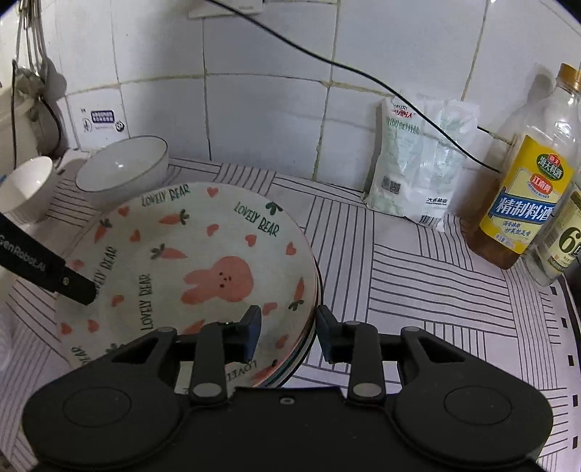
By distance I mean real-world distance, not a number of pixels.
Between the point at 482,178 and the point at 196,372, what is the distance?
0.361m

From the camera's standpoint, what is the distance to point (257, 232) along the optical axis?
22.5 centimetres

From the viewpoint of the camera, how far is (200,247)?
0.222 m

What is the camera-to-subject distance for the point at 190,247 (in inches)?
8.71

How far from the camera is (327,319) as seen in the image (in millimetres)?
112

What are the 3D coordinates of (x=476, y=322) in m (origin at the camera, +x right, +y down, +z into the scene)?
(0.186, 0.070, 0.211)

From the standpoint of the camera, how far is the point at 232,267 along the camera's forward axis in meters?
0.210

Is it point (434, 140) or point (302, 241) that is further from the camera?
point (434, 140)

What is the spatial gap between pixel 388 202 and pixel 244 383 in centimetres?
23.8

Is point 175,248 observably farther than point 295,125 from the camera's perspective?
No

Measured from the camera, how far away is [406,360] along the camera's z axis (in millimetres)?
76

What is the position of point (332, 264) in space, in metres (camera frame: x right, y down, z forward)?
(0.042, 0.013, 0.249)

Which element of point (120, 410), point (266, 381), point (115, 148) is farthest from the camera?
point (115, 148)

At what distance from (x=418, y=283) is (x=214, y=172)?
272 millimetres

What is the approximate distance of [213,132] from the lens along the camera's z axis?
32.7 cm

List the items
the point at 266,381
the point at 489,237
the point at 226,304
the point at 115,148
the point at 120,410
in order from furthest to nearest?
the point at 115,148, the point at 489,237, the point at 226,304, the point at 266,381, the point at 120,410

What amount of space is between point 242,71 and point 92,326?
29.4 cm

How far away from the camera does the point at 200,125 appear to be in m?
0.321

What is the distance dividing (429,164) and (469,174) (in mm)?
92

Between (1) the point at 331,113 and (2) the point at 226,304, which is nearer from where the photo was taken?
(2) the point at 226,304

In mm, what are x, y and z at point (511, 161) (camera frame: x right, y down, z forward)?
(253, -101, 214)

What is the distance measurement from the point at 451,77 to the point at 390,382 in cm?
29.7

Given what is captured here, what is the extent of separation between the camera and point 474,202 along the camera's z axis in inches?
11.60
